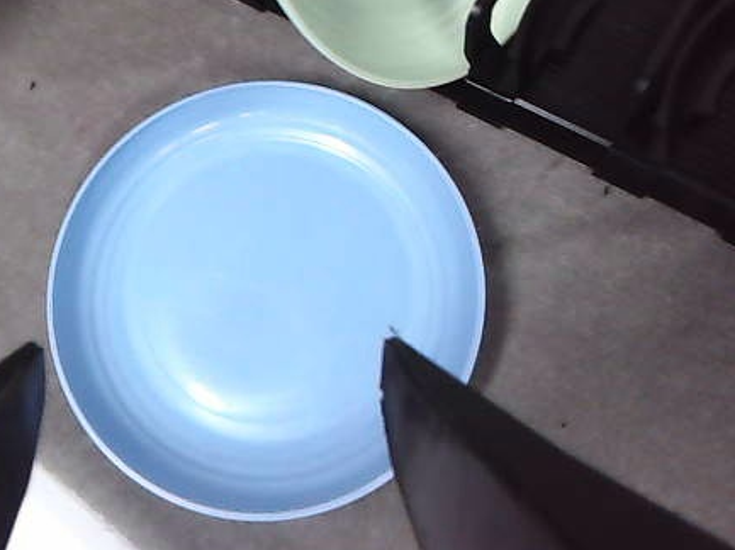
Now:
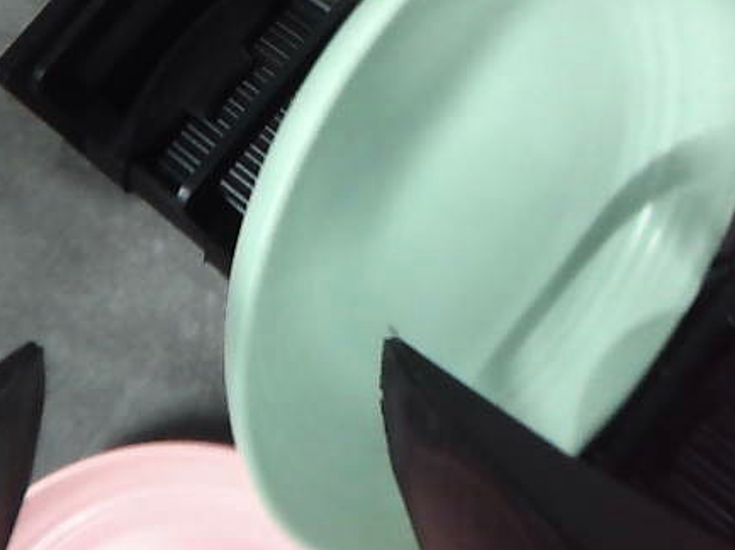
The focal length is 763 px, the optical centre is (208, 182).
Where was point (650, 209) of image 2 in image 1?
out of view
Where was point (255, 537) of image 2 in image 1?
[282, 148]
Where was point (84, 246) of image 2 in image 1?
[137, 4]
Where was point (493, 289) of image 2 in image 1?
out of view
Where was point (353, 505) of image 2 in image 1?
[337, 34]
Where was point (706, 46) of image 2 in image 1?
out of view
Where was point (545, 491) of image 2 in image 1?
on the gripper
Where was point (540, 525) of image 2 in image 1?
on the gripper
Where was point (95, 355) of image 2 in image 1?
[154, 71]
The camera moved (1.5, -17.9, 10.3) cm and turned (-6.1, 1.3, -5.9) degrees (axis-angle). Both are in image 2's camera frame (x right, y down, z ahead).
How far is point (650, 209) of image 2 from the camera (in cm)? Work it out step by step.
In image 1: out of view, so can't triangulate
Depth by eye ≈ 25.3 cm
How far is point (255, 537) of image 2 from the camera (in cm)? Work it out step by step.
In image 1: (282, 148)
Lens distortion: small
With the camera's turn undone = (282, 148) rotated by (6.1, -1.3, 5.9) degrees = (273, 73)
Parallax in y = 73 - 537 = -464 px
Pixels from centre = 73 - 182 = -109 px
Depth = (focal length · move down - pixels from centre · move ahead) / parallax = (763 · (-17.9) - (-109) · 10.3) / (-464) = (-13657.7 - (-1122.7)) / (-464) = -12535 / (-464) = 27.0 cm
